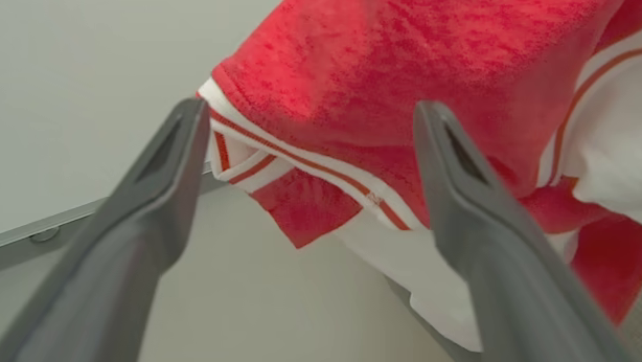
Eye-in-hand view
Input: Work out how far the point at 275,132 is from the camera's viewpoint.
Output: 17 centimeters.
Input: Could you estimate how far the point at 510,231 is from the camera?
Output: 8 centimeters.
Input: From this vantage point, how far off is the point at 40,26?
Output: 49 centimeters.
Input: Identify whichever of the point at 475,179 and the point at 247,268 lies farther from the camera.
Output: The point at 247,268.
